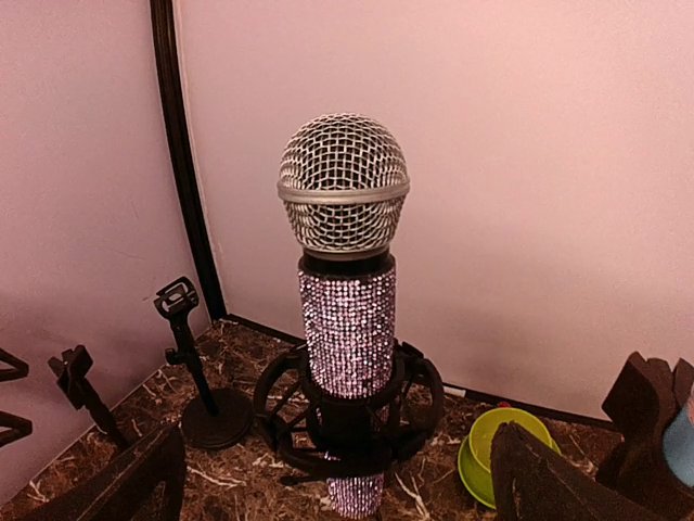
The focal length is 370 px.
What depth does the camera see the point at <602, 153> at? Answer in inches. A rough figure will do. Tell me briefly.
Roughly 13 in from the viewpoint.
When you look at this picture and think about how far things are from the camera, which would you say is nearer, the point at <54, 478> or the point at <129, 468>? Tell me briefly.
The point at <129, 468> is nearer.
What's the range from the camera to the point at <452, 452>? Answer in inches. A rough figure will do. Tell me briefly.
Looks like 18 in.
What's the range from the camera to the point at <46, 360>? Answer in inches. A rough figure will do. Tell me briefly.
Approximately 18 in.
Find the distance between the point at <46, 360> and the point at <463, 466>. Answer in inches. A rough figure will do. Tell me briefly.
It comes to 25 in.
